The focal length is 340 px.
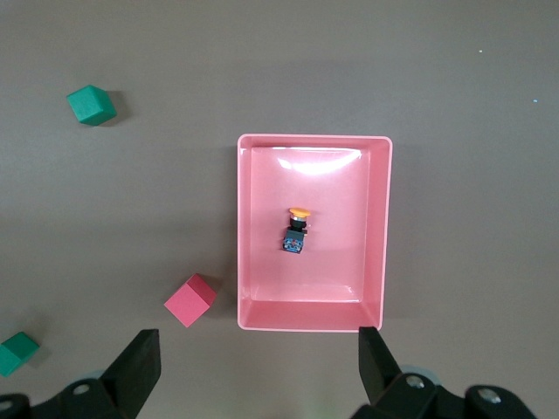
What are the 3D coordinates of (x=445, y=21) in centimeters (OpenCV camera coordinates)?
(28.7, -33.1, 58.4)

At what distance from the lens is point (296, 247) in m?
0.61

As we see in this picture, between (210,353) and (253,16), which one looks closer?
(253,16)

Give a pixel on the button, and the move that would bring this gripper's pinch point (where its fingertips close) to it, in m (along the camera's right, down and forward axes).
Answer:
(297,228), offset (0.040, -0.028, 0.447)

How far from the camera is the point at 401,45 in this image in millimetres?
591

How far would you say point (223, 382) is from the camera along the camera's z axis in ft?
2.24

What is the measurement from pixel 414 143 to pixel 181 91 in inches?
17.08

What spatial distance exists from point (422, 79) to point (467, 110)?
0.10 metres

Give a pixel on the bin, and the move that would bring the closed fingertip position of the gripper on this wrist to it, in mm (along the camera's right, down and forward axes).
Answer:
[378,236], offset (174, -16, 403)

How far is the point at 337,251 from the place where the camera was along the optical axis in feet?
2.10

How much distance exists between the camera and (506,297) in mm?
645

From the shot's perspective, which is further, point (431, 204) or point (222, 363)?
point (222, 363)

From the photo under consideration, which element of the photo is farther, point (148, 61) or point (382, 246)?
point (148, 61)

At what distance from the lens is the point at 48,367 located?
2.253ft

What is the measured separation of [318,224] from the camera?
0.63m

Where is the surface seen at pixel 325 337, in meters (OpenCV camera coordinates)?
(0.086, 0.249, 0.664)

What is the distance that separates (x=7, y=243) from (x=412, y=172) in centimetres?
78.9

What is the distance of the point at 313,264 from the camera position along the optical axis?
0.64m

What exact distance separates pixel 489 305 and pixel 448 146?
0.32m
